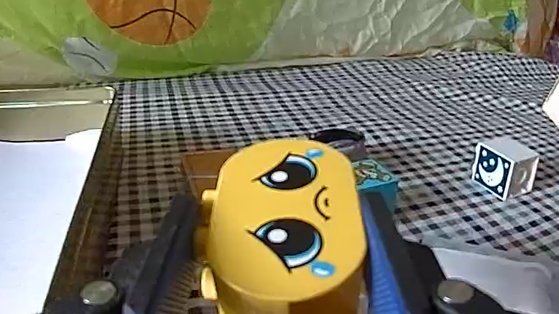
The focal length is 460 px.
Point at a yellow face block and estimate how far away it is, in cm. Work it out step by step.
Pixel: (287, 227)
Edges: (205, 256), (366, 250)
Span in the image = √((366 - 205)² + (256 - 250)²) = 161 px
True span ≈ 3.7 cm
Depth = focal length · true span / span in the image = 460 · 3.7 / 161 = 10.6 cm
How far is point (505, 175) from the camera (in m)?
0.288
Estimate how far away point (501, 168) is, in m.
0.292
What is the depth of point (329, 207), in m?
0.111
